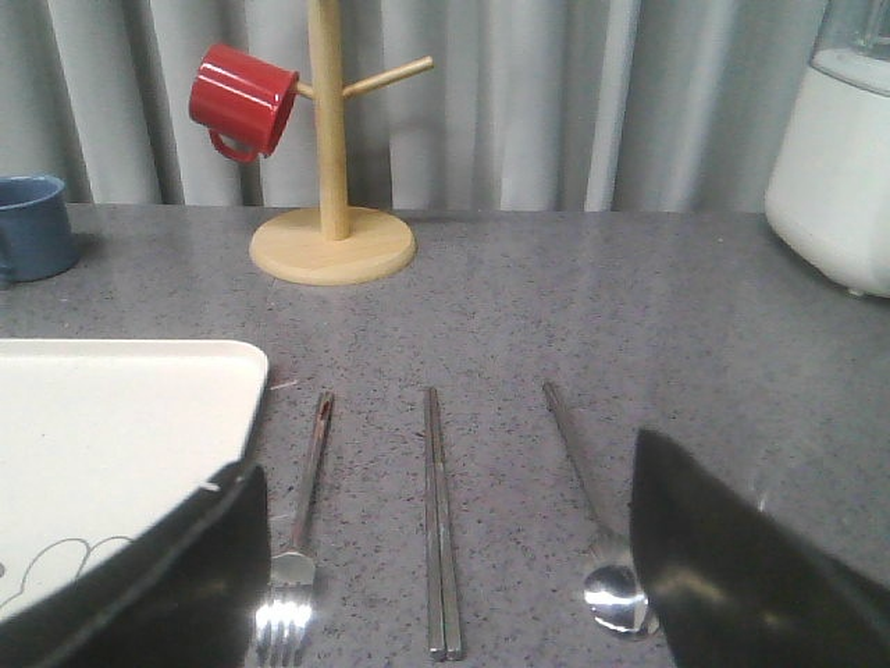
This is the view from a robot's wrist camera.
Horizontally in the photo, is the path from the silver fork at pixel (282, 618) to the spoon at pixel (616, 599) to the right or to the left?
right
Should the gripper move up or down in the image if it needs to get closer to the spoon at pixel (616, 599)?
down
